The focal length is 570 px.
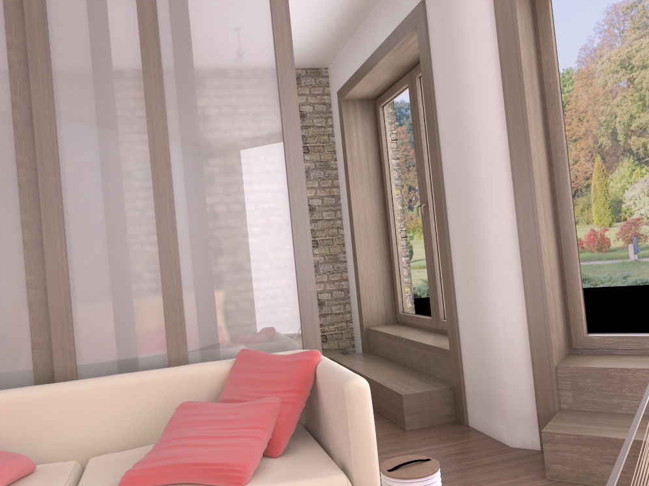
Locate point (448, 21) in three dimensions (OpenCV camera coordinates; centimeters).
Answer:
(78, -140, 361)

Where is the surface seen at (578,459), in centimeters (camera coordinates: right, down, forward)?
(122, 104, 275)

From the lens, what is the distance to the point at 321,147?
6115 mm

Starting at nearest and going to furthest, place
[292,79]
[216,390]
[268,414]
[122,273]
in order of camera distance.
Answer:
[268,414] < [216,390] < [122,273] < [292,79]

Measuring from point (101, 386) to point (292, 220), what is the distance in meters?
1.24

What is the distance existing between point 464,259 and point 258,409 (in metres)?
1.89

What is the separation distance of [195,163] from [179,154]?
0.31 feet

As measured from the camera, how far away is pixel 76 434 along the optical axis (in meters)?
2.52

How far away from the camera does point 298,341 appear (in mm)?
3067

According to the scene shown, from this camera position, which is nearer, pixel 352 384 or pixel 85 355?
pixel 352 384

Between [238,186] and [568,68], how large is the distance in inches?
82.5

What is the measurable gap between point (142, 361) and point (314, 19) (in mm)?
3324

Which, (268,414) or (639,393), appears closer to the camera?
(268,414)

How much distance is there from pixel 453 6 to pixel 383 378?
2.66m

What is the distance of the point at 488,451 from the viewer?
10.8 ft

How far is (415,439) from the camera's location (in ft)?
11.9

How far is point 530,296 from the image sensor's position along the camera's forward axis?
322 cm

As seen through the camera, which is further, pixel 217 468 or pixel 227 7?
pixel 227 7

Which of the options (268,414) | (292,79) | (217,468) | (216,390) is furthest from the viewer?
(292,79)

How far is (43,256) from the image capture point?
2840 millimetres

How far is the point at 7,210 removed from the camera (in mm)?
2820

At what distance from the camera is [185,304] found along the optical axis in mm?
2926

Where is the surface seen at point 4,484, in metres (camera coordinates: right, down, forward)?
(-1.20, 0.90, 2.14)
